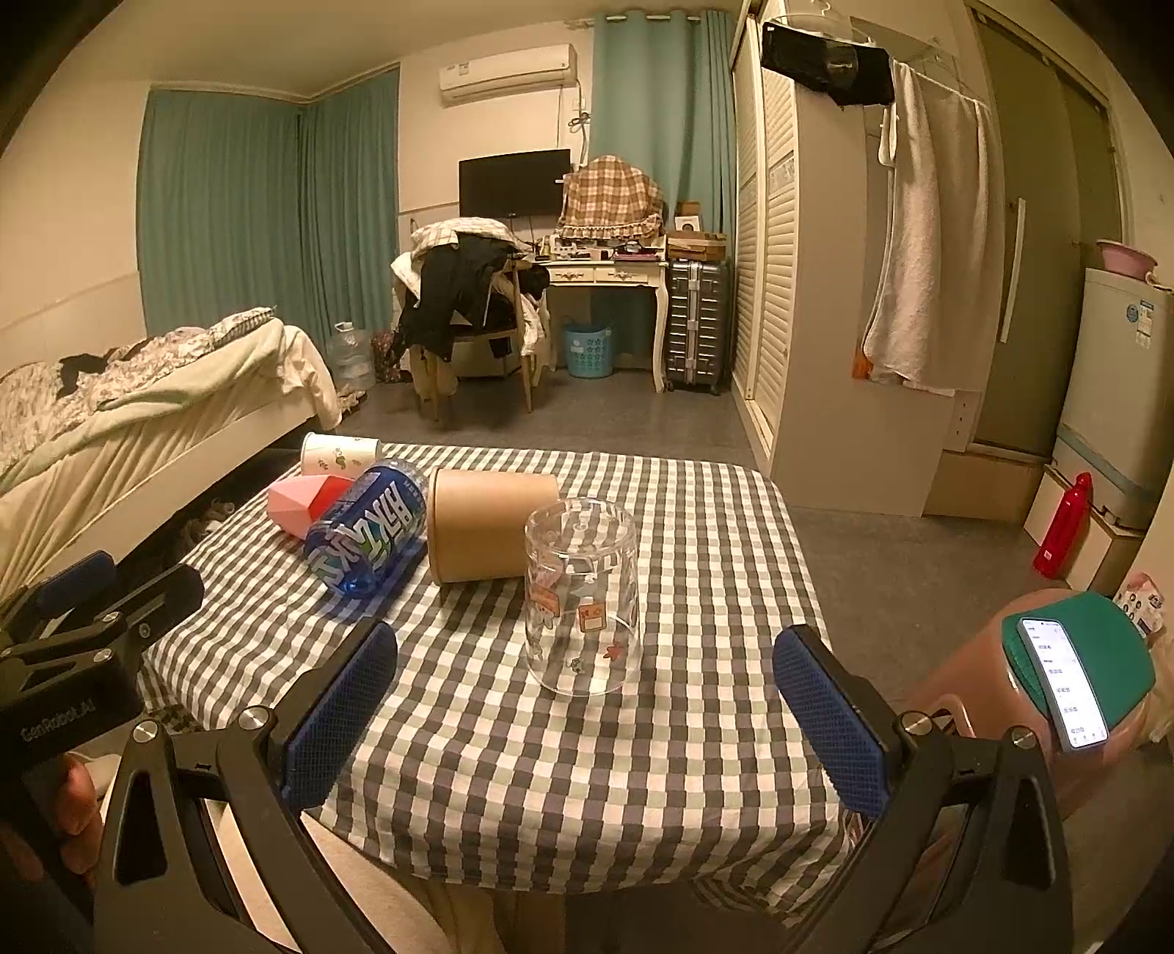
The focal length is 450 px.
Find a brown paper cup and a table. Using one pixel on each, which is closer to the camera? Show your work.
Brown paper cup: pixel (489, 525), depth ≈ 28.2 cm
Table: pixel (734, 734), depth ≈ 21.0 cm
Compare the depths: 21.0 < 28.2
Answer: table
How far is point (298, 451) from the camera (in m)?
1.648
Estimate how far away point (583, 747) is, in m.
0.209
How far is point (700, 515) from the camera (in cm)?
40.3
